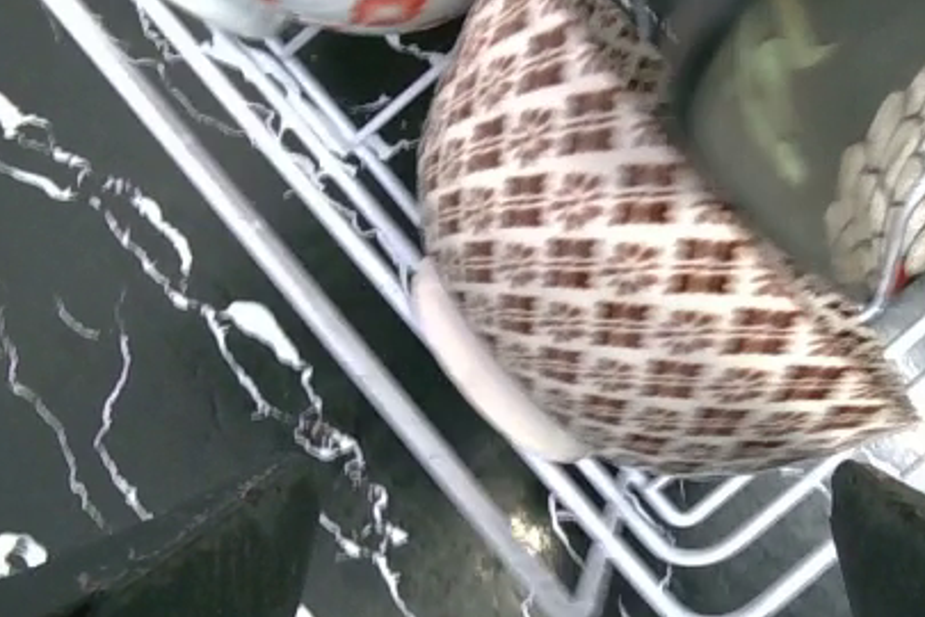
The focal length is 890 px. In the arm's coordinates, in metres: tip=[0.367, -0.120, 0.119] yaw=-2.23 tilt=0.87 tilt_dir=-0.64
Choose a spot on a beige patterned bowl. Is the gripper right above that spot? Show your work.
Beige patterned bowl: pixel (754, 389)
Where the gripper would land: (591, 432)
Error right in the picture ≈ 0.029 m
Error up in the picture ≈ 0.015 m
Picture right, in the arm's axes = (cos(yaw), sin(yaw)) = (cos(-2.23), sin(-2.23)) = (-0.612, -0.790)
Picture up, in the arm's axes = (-sin(yaw), cos(yaw)) = (0.790, -0.612)
Move = error right × picture right + error up × picture up = 0.029 × (-0.612, -0.790) + 0.015 × (0.790, -0.612) = (-0.006, -0.032) m
New position = tip + move = (0.367, -0.120) + (-0.006, -0.032) = (0.361, -0.152) m
Distance to move = √((-0.006)² + (-0.032)²) = 0.033 m
Lined up (within 0.02 m)? 0.033 ≥ 0.02, so no
